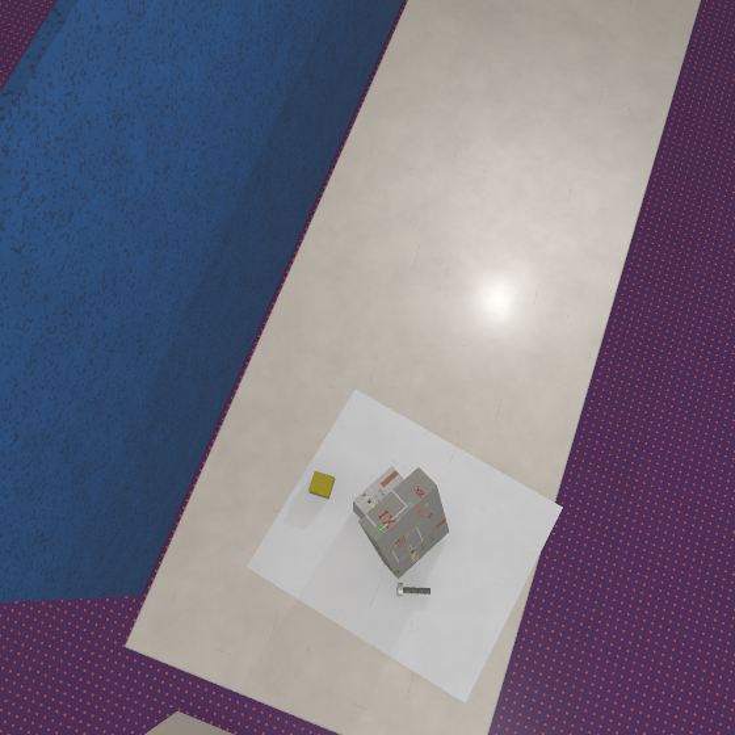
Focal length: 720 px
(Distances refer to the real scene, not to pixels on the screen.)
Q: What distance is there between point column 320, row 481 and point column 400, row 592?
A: 19.8 cm
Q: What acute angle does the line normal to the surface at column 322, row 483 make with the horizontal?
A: 90°
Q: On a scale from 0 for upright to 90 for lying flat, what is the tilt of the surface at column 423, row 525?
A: 17°
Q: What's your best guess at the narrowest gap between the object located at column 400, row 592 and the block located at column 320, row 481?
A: 16.0 cm
